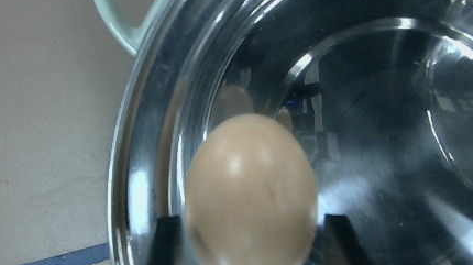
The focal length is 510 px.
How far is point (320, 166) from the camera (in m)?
0.257
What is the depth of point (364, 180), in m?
0.256
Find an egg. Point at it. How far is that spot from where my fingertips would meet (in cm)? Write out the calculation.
Where the fingertips would meet: at (251, 248), depth ≈ 16.0 cm
Egg: at (249, 220), depth ≈ 14.5 cm
Ahead = object depth - fingertip depth = 14.5 - 16.0 = -1.5 cm
Right of the fingertips ≈ -0.2 cm
Down from the fingertips ≈ -1.3 cm
Distance = sqrt(ahead^2 + right^2 + down^2) = sqrt((-1.5)^2 + (-0.2)^2 + (-1.3)^2) = 2.0 cm
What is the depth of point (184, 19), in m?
0.175
